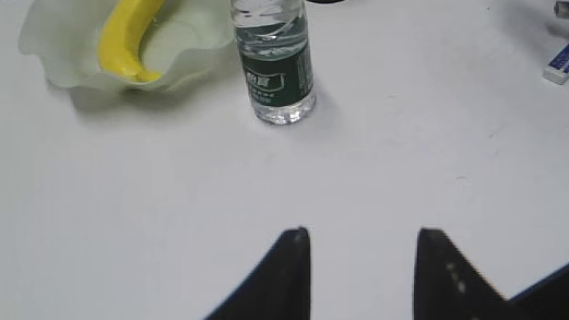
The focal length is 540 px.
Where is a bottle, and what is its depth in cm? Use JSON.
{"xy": [268, 11], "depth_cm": 39.8}
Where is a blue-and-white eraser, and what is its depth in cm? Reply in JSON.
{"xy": [561, 67], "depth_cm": 50.5}
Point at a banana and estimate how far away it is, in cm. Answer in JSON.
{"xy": [127, 23], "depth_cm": 52.7}
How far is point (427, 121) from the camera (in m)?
0.479
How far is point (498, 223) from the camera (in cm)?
40.9
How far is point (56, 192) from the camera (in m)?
0.438
